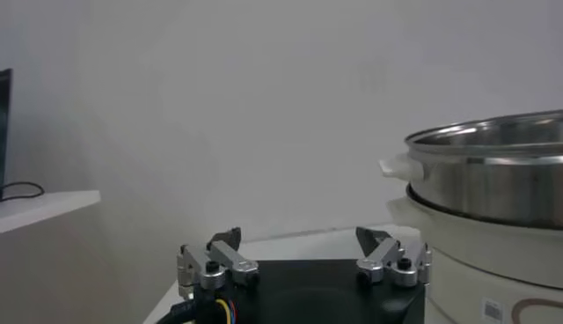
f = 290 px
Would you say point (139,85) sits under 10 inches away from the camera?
No
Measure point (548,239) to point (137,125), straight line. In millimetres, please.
About 718 millimetres apart.
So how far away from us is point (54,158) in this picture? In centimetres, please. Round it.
69 centimetres.
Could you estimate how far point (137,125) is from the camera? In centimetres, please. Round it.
It's 66 centimetres away.
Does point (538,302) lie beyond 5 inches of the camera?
Yes
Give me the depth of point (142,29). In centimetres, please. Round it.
Somewhere near 63 centimetres.
